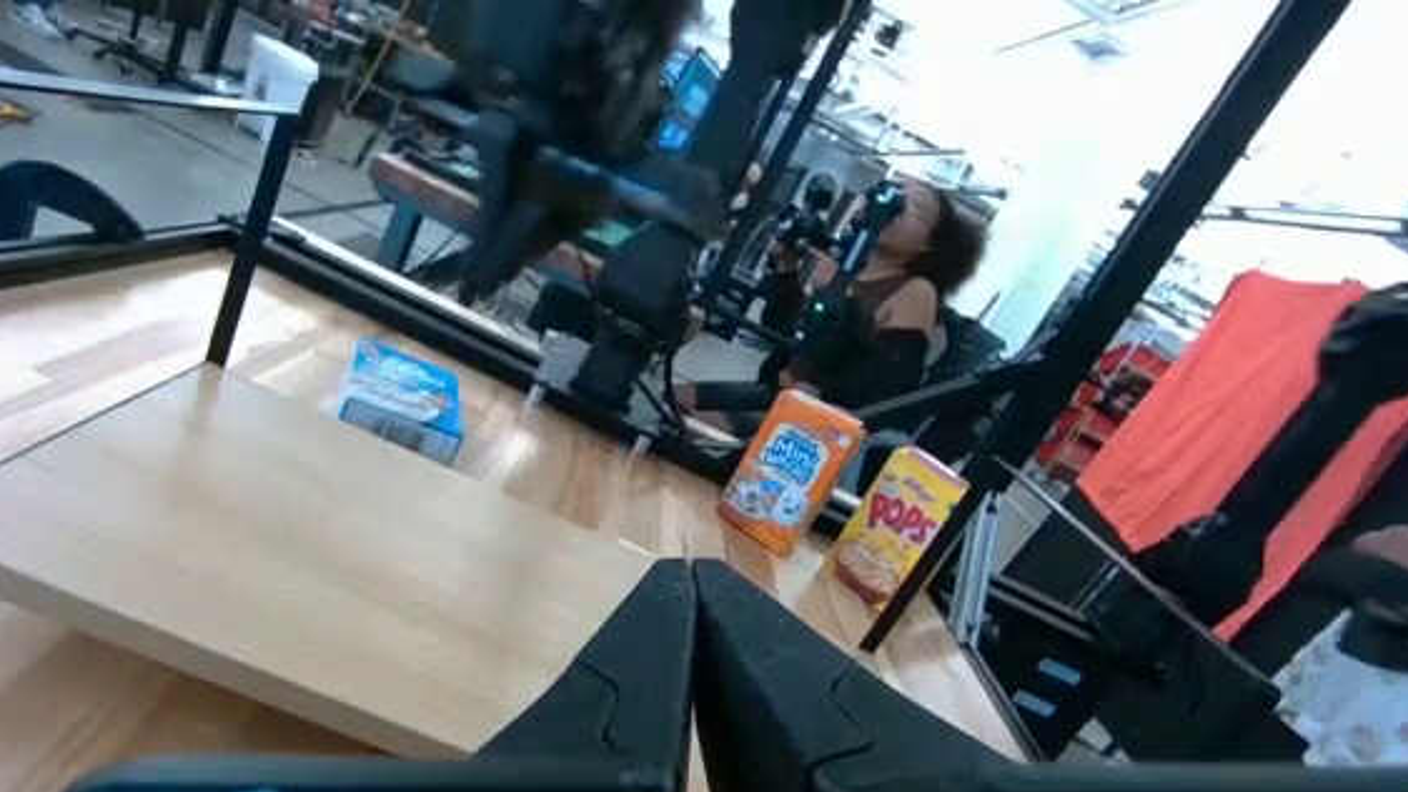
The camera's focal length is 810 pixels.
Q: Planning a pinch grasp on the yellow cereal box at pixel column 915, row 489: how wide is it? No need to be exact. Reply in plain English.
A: The estimated width of the yellow cereal box at pixel column 915, row 489 is 63 millimetres.
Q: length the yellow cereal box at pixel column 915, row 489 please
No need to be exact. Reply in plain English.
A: Tip to tip, the yellow cereal box at pixel column 915, row 489 measures about 128 millimetres.
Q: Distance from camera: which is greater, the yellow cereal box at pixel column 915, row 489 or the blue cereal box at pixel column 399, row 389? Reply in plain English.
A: From the camera's viewpoint, the farther of the yellow cereal box at pixel column 915, row 489 and the blue cereal box at pixel column 399, row 389 is the yellow cereal box.
